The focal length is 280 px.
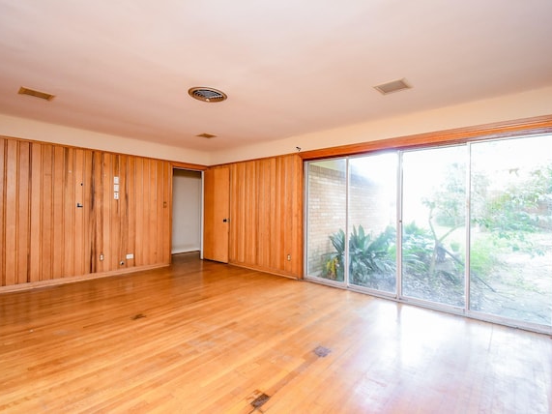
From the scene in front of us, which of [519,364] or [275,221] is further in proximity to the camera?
[275,221]

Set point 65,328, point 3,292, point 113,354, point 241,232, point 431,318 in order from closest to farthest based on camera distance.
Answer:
1. point 113,354
2. point 65,328
3. point 431,318
4. point 3,292
5. point 241,232

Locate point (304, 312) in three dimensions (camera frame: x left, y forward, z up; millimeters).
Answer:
(-345, 3453, -1324)

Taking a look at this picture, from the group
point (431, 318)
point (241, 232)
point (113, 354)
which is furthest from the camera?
point (241, 232)

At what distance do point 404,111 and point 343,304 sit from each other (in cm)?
275

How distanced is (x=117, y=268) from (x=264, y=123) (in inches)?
156

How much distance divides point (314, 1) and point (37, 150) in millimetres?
4923

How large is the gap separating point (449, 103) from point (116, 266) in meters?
6.07

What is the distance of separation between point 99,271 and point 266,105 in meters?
4.30

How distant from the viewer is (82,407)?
5.69 feet

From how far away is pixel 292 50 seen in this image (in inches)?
91.8

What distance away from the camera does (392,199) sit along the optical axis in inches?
164

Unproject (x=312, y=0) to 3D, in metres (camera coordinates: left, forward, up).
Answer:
(-0.23, 1.77, 1.32)

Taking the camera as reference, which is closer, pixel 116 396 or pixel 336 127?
pixel 116 396

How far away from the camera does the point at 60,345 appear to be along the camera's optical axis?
251cm

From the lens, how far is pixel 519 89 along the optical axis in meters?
3.06

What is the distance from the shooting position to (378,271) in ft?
14.1

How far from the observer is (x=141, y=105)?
361 centimetres

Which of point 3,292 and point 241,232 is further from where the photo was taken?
point 241,232

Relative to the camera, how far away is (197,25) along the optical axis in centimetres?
200

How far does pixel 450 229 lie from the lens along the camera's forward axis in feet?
12.2

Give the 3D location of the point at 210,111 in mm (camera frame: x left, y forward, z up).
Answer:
(931, 3844, 1341)

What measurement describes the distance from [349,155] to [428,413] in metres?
3.58
